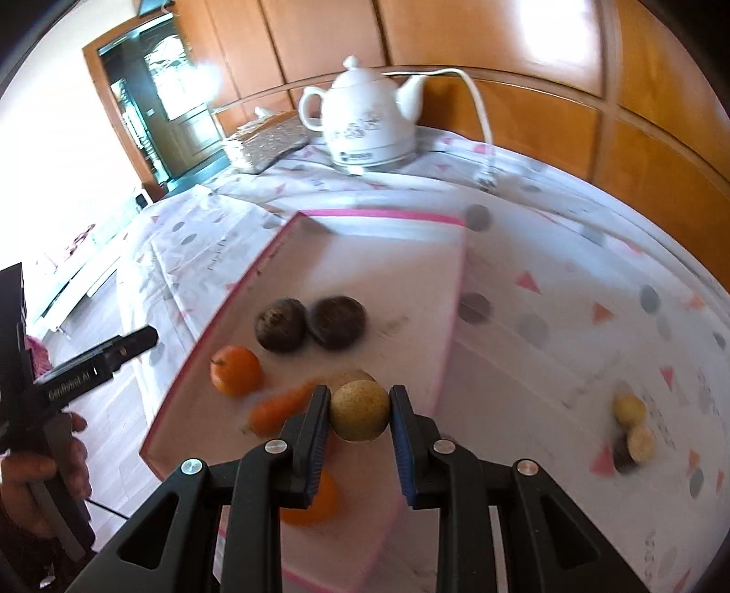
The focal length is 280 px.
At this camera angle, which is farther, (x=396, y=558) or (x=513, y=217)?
(x=513, y=217)

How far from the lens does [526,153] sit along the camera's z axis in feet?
1.036

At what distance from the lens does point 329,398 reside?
11.1 centimetres

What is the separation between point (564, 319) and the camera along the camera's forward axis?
0.630 ft

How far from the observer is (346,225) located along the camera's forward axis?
29.0cm

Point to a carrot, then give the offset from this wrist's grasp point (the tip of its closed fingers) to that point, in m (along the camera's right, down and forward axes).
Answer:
(278, 408), offset (-0.054, 0.023, 0.044)

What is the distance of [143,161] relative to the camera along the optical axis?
5.197ft

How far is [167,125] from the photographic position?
2483mm

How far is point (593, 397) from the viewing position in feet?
0.494

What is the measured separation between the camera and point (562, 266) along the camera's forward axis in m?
0.223

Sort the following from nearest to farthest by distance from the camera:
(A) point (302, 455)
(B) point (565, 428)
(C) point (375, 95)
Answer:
(A) point (302, 455) < (B) point (565, 428) < (C) point (375, 95)

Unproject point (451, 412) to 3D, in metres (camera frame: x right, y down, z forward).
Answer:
(0.060, 0.061, 0.170)

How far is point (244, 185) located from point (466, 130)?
0.427 metres

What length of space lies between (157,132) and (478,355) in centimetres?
443.5

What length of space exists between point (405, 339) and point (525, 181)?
1.039 feet

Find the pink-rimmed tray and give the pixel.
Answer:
(450,319)

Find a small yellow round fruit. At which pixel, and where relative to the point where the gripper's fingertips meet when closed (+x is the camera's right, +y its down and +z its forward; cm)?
(360, 410), offset (-0.1, -0.2, -2.7)

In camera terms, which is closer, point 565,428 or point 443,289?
point 565,428

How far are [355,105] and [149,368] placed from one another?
43.1 centimetres

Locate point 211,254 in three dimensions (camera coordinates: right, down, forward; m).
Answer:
(-0.208, -0.090, 0.349)
